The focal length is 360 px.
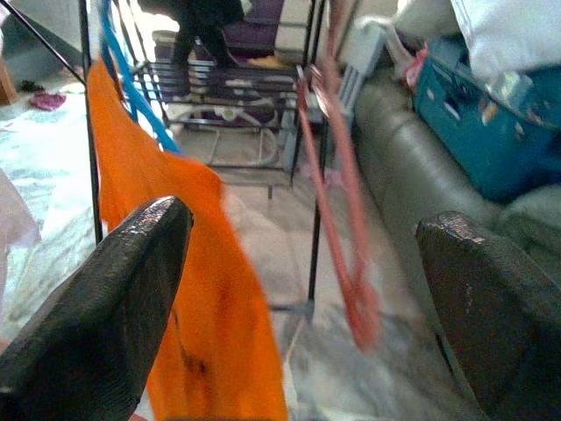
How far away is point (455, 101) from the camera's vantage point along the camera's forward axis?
0.828 metres

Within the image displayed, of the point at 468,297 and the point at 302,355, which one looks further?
the point at 302,355

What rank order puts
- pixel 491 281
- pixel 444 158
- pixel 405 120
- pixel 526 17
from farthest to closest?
pixel 405 120
pixel 444 158
pixel 526 17
pixel 491 281

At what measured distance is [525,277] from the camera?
2.56 inches

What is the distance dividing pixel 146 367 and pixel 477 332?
0.225ft

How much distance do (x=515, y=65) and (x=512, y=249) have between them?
28.66 inches

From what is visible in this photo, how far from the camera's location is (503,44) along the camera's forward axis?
2.061ft

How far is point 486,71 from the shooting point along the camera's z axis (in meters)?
0.662

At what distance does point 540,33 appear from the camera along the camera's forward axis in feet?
1.975

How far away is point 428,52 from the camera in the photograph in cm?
102.6

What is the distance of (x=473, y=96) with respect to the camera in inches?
30.00

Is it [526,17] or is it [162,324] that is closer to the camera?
[162,324]

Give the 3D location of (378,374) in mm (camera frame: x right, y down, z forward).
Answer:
(245, 425, 896)

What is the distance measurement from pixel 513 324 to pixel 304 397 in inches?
35.18

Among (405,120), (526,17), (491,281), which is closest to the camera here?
(491,281)

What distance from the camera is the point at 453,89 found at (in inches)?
33.26

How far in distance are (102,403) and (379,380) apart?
0.956 m

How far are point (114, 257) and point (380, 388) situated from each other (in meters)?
0.957

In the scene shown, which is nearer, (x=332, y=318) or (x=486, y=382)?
(x=486, y=382)

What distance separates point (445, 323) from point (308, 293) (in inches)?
39.51

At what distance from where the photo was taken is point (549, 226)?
0.545 m

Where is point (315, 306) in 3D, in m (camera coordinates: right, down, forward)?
(0.098, 0.291, 1.037)

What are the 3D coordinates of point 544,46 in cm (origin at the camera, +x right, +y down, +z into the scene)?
(45.1, -27.4, 61.0)
